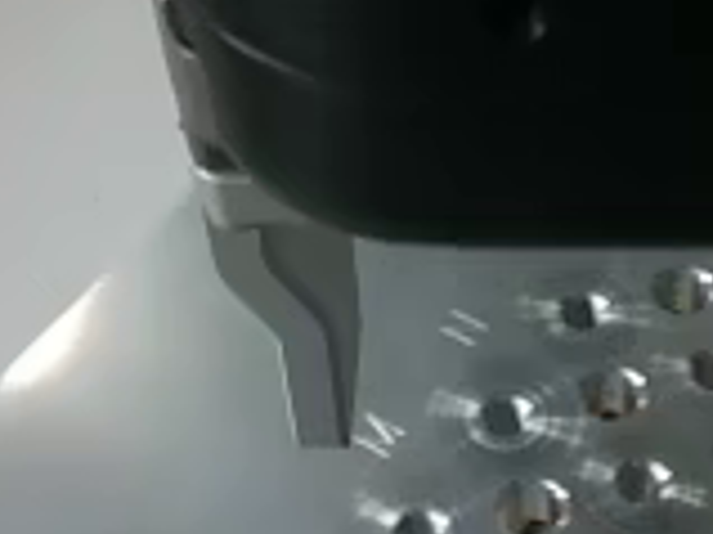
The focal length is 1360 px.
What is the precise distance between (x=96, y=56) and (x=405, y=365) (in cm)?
9.2

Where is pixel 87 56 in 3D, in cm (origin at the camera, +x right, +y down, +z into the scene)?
(-4.6, -3.6, 24.2)

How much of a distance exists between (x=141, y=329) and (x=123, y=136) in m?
0.048

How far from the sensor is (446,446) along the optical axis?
0.173 meters

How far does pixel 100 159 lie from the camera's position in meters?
0.225

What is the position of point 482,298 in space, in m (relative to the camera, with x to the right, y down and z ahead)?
(0.017, 0.004, 0.188)

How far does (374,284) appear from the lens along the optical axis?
0.192m

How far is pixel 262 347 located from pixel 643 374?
2.03 inches

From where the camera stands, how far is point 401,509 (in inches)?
6.61

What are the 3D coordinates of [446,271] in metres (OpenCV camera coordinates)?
(0.013, 0.001, 0.191)

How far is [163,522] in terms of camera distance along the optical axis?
171mm

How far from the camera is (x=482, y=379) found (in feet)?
0.588

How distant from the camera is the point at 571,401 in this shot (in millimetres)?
175

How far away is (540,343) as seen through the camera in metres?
0.182

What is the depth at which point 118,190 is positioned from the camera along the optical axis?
221 millimetres
